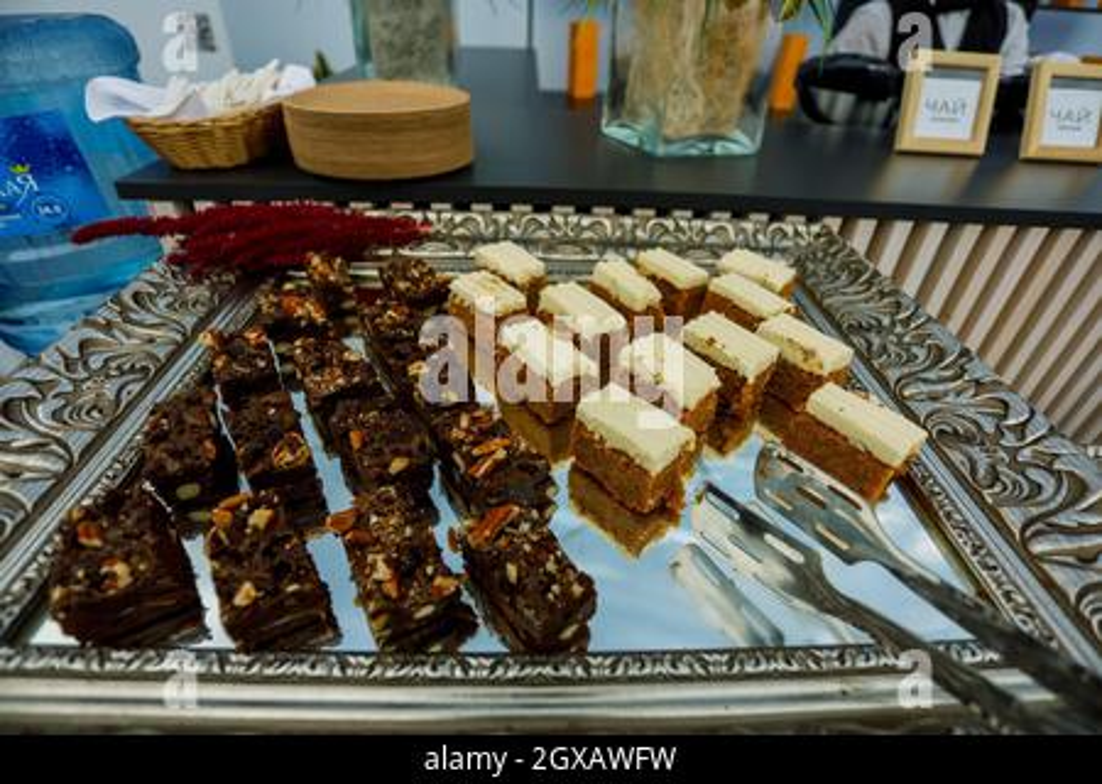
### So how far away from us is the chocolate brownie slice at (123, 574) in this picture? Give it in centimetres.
24.6 cm.

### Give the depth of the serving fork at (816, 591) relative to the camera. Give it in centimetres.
27.8 cm.

